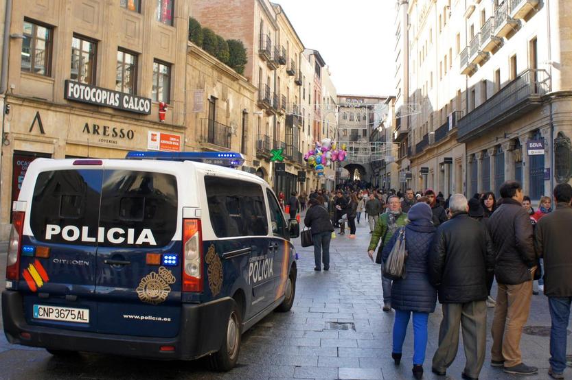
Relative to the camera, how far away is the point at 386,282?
29.6ft

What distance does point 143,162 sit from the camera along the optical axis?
5.25m

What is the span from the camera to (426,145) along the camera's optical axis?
152 feet

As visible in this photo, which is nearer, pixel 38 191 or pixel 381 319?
pixel 38 191

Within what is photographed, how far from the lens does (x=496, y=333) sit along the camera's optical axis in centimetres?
611

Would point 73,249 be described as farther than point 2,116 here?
No

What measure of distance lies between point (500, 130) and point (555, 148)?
21.6 feet

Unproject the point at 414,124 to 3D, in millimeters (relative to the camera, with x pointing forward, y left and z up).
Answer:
(54195, -11656, 5956)

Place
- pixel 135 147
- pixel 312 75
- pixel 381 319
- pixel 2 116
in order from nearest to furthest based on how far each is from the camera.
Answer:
pixel 381 319, pixel 2 116, pixel 135 147, pixel 312 75

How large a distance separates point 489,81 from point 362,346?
25.5m

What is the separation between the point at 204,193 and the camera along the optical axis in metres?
5.27

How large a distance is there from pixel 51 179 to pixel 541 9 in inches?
851

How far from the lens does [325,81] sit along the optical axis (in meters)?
78.0

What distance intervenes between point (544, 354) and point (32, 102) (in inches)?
673

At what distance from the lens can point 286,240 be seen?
318 inches

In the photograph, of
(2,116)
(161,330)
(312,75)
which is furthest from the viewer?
(312,75)

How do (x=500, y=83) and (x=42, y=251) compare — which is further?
(x=500, y=83)

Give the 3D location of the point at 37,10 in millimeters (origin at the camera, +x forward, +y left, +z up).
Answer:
(19367, 7996, 5783)

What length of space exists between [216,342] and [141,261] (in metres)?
0.96

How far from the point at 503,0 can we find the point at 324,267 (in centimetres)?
1799

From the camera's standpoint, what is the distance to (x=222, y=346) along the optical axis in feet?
17.9

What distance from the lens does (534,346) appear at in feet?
22.5

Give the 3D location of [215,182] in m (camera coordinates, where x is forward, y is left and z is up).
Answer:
(5.65, 0.66, 0.08)
